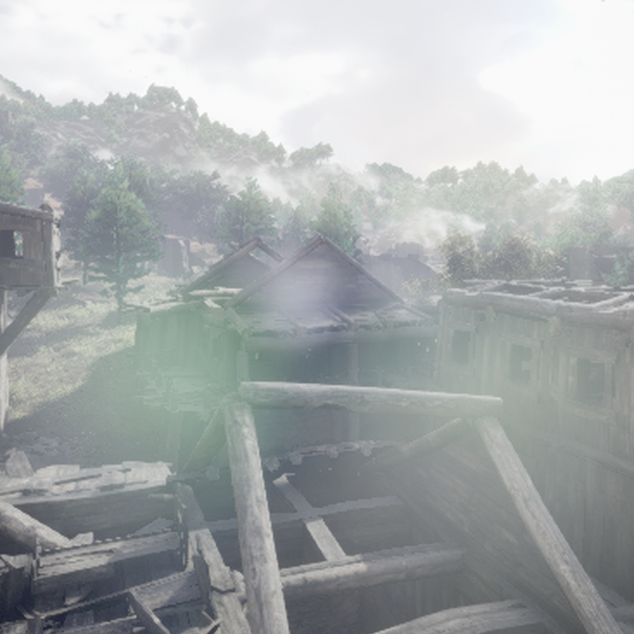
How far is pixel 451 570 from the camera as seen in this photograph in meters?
10.8

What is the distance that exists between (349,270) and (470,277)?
8.76 m

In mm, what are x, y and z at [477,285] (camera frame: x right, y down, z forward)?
(5484, -1083, 18285)

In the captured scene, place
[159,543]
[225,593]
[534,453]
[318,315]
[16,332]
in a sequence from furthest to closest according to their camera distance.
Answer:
[318,315], [16,332], [534,453], [159,543], [225,593]

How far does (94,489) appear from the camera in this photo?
1341cm

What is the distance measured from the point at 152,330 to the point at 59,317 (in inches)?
655

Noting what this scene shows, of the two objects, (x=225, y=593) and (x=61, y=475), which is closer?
(x=225, y=593)

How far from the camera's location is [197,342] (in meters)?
27.1

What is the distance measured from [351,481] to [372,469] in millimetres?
928

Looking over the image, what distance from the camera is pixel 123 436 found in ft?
79.6

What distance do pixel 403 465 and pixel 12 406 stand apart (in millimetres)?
20625

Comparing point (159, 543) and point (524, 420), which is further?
point (524, 420)

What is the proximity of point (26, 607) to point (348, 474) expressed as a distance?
7832 mm

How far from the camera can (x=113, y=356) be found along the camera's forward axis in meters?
33.0

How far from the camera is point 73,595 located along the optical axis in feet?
29.9

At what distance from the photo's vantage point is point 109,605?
889 cm

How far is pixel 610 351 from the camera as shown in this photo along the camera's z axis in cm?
1082

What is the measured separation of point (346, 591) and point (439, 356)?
7742mm

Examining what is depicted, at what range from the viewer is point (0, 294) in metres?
24.3

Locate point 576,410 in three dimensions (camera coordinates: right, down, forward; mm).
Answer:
(5541, 1951, 11635)

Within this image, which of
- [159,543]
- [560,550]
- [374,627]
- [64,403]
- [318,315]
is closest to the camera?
[560,550]

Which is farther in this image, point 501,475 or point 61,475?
point 61,475

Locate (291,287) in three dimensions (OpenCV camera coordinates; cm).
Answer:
(-103, -137, 2426)
